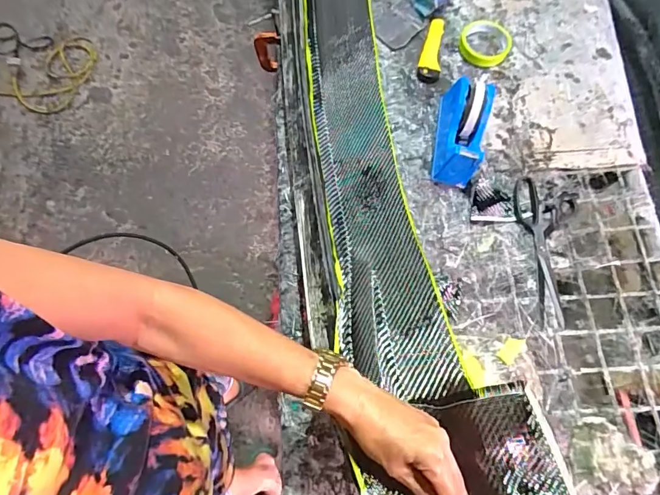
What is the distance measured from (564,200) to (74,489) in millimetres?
751

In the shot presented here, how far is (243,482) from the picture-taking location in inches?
42.09

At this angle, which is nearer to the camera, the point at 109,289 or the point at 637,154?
the point at 109,289

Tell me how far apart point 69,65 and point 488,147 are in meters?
1.760

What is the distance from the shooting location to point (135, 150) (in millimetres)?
1625

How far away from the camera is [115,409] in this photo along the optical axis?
0.381 meters

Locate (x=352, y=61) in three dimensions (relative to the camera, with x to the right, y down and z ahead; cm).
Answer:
(3.6, -30.4, 71.1)

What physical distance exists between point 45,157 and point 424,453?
5.762 ft

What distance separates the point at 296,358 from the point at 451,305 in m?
0.329

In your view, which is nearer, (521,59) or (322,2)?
(521,59)

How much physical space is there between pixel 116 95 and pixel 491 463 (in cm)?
183.9

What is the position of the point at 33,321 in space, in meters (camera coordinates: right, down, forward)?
(-0.192, 0.048, 0.278)

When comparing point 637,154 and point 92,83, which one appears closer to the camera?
point 637,154

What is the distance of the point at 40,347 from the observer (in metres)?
0.301

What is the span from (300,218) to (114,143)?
1.333 metres

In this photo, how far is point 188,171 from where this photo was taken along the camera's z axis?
1581mm

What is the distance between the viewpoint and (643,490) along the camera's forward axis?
0.533m

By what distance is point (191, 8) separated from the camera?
184.6cm

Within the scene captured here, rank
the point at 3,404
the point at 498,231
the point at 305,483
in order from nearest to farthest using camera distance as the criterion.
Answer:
the point at 3,404 < the point at 305,483 < the point at 498,231

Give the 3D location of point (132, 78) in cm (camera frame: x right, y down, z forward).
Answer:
(-80.4, -68.6, 175.8)

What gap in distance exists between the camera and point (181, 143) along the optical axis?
63.02 inches

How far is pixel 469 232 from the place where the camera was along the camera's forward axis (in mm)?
702

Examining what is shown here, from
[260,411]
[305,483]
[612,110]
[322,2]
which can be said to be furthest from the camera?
[260,411]
